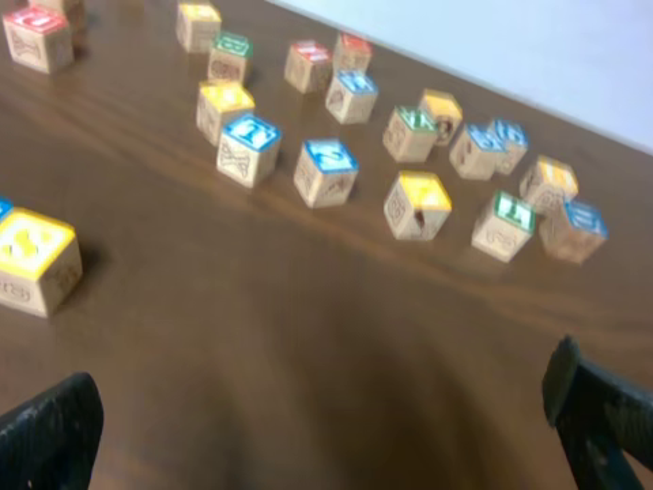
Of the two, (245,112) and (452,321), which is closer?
(452,321)

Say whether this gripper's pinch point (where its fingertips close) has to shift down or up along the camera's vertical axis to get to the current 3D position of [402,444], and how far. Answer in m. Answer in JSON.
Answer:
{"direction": "down", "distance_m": 0.058}

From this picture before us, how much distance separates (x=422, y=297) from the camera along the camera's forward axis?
27.0 centimetres

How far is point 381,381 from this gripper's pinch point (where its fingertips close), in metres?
0.137

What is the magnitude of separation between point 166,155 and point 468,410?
9.37 inches

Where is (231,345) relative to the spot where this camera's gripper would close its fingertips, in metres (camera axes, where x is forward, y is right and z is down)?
(0.119, -0.043, 0.014)

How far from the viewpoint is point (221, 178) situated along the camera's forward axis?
29.0cm

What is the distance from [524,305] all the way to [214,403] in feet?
0.676

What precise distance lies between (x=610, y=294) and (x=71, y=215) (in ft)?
1.186

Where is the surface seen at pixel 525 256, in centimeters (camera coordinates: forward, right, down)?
(32.6, 14.6, 0.8)

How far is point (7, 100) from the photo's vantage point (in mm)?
283

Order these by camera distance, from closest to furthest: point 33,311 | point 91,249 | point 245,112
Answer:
point 33,311, point 91,249, point 245,112

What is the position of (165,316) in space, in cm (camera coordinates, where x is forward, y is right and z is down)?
(21.3, -7.9, 3.5)

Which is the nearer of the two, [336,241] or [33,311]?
[33,311]

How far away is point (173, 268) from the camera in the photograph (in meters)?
0.233

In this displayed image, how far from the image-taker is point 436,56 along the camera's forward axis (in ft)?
1.703

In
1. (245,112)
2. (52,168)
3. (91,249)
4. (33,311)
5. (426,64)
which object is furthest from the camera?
(426,64)

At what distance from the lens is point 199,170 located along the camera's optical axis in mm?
289

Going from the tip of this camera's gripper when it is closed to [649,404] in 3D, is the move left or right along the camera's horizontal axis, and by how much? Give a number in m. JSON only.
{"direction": "right", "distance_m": 0.055}

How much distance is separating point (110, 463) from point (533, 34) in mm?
537

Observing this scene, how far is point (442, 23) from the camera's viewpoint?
494 mm

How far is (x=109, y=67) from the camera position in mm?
340

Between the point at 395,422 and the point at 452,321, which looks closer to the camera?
the point at 395,422

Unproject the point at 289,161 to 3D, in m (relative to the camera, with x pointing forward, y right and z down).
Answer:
(0.323, -0.027, -0.061)

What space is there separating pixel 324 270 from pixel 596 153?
1.280 feet

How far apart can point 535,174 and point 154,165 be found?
0.970 ft

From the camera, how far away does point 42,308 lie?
0.190 meters
